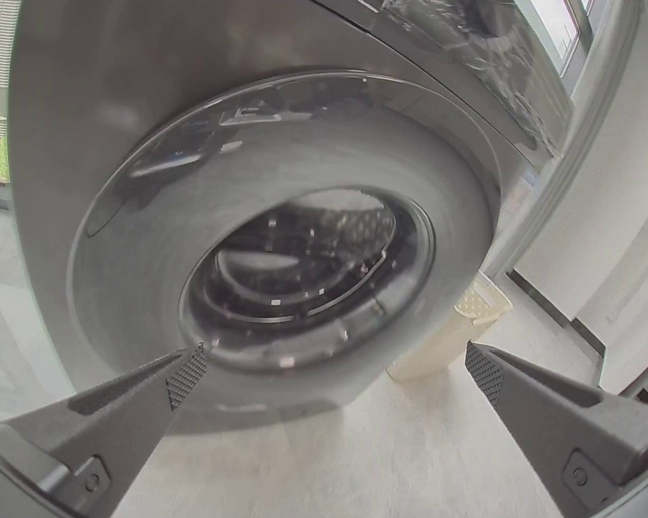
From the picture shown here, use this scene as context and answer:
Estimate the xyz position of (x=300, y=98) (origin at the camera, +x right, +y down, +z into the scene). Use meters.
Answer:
(-0.016, -0.106, 0.162)

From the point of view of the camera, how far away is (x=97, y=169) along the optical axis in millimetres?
141

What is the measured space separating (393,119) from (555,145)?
292 mm

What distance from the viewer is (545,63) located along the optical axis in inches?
7.91

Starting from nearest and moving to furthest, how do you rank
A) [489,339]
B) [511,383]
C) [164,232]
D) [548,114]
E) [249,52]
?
[511,383] → [249,52] → [164,232] → [548,114] → [489,339]

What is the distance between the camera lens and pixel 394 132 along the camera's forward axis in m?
0.208

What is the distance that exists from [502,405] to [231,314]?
0.362 metres

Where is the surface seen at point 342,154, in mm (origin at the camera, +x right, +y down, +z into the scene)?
(15, -82, 205)

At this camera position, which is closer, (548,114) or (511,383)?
(511,383)

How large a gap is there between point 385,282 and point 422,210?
162 mm

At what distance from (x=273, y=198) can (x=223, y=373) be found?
0.281 metres

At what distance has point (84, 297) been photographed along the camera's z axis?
167 millimetres

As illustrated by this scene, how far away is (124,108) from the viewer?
0.124 metres

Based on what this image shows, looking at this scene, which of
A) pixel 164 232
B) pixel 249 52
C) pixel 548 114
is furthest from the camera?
pixel 548 114

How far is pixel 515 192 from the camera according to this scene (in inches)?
13.20

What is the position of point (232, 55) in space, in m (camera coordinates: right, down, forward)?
(-0.055, -0.116, 0.126)

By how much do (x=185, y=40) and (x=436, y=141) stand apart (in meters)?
0.219

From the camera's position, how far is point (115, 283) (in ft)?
0.590

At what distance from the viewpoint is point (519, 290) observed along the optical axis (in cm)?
209.7

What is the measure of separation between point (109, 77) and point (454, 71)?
0.246m

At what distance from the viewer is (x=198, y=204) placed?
0.608ft

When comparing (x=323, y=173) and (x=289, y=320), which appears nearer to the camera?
(x=323, y=173)

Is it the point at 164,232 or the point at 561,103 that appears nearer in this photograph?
the point at 164,232
